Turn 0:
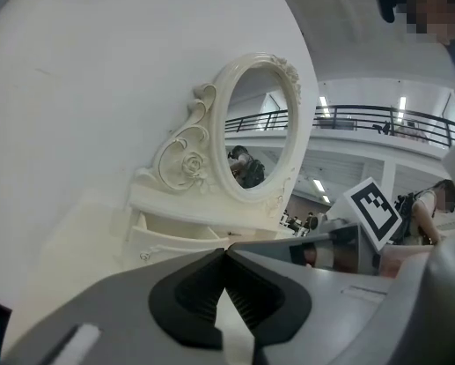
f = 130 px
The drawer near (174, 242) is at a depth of 168 millimetres.
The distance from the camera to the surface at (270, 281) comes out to 60 millimetres.
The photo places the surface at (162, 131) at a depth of 323 millimetres.
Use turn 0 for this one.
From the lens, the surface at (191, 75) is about 325 millimetres away.
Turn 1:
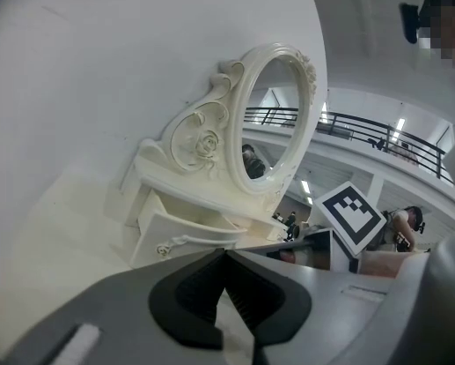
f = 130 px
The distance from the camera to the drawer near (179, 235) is 124 millimetres.
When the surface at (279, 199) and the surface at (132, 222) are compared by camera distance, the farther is the surface at (279, 199).
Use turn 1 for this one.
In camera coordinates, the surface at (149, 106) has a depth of 233 millimetres.
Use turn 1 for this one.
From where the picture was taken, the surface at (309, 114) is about 628 millimetres away.
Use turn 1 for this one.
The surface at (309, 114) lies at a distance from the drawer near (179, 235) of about 829 millimetres.
